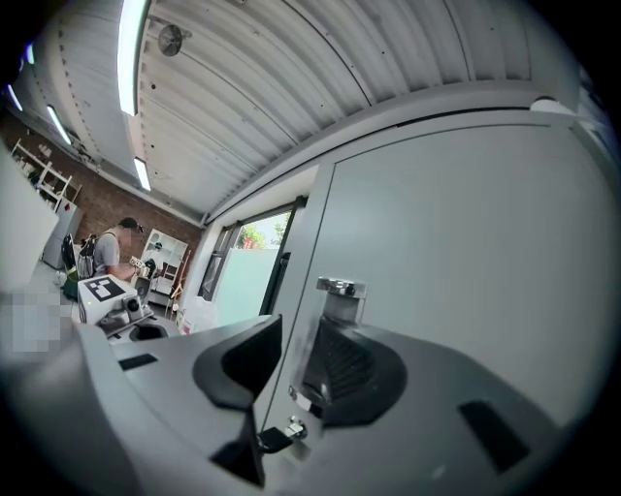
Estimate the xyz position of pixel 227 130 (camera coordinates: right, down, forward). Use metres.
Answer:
(-0.776, -1.176, 1.151)

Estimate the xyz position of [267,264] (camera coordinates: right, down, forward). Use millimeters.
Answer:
(-415, 206, 1602)

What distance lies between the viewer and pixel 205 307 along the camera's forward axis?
3.267ft

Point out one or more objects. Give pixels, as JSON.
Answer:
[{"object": "small key", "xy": [274, 439]}]

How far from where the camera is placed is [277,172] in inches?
55.17

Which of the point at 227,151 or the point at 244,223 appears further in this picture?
the point at 244,223

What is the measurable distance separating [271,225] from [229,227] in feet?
5.634

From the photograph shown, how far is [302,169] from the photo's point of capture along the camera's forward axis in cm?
119.1

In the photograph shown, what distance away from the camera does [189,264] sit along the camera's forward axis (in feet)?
11.139

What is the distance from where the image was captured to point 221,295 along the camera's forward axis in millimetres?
2112

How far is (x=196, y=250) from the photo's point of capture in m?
3.500

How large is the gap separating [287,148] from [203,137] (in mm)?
1019

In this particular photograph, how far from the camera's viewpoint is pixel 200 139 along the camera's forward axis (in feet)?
4.135

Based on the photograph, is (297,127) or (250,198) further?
(250,198)

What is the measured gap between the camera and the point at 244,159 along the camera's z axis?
1536mm

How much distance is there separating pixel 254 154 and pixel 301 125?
662mm

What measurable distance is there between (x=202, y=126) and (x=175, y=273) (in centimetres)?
360.7

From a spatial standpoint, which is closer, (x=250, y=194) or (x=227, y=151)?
(x=227, y=151)
